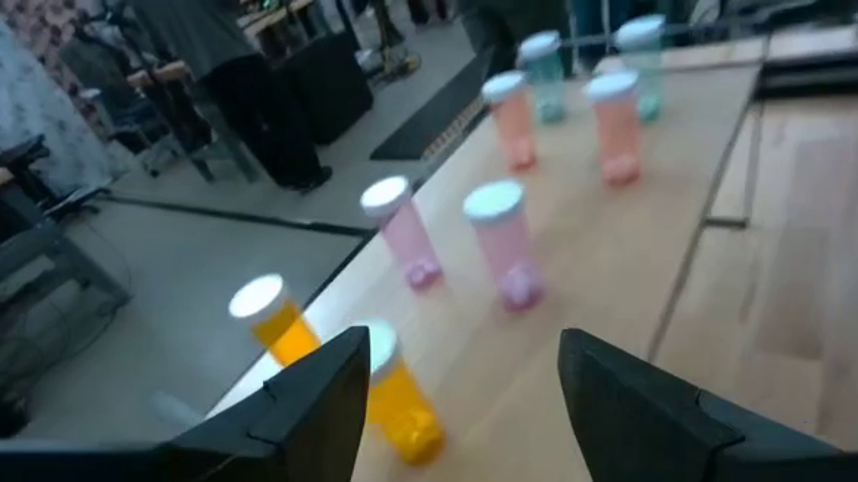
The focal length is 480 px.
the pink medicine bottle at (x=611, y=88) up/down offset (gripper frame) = up by 0.059m
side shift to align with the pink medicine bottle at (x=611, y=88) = right by 0.089m
